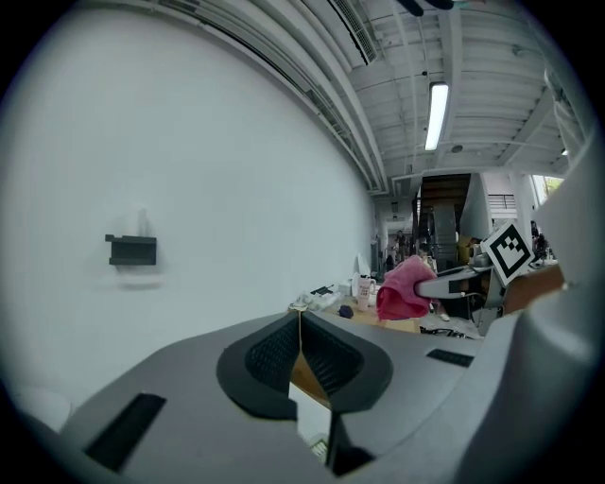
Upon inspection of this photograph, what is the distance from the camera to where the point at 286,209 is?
0.927 metres

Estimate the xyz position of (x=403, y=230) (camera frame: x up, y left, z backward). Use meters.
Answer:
(0.445, -3.205, -3.882)

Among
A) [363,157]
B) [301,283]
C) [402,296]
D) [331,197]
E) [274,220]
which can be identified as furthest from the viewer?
[363,157]

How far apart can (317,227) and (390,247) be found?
376.9 cm

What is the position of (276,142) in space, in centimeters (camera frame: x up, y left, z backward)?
(69.6, 16.1, -84.3)

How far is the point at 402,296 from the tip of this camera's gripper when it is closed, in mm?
188

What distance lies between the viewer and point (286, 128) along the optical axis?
920 mm

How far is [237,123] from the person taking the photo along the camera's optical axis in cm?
60.7

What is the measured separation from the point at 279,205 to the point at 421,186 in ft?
12.061

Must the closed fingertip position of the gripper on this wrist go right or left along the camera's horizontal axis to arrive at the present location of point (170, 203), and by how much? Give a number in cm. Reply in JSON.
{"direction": "left", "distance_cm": 49.6}

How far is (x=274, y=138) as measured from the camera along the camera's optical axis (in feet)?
2.707

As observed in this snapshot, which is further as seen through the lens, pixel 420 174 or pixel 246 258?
pixel 420 174

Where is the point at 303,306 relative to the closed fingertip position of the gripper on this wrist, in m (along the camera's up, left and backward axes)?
(-0.385, -0.017, -0.843)

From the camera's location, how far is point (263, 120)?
74.0cm

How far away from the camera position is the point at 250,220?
0.712 m

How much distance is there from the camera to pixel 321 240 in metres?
1.287

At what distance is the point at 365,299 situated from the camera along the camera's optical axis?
91.4 centimetres

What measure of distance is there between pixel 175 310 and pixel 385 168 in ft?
12.011

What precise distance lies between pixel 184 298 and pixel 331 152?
1.918 m

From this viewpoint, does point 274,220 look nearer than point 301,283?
Yes

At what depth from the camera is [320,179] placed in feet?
4.255

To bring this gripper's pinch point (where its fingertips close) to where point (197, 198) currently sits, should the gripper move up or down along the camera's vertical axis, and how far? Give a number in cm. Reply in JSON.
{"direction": "up", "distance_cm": 24.5}

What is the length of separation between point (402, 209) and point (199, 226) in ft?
16.164

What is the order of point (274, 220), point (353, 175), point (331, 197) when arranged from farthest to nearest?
point (353, 175)
point (331, 197)
point (274, 220)

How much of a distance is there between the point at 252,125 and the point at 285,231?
0.696m

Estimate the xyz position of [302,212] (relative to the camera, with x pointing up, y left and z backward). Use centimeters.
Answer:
(24.2, -1.3, -105.5)

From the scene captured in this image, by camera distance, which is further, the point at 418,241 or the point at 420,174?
the point at 418,241
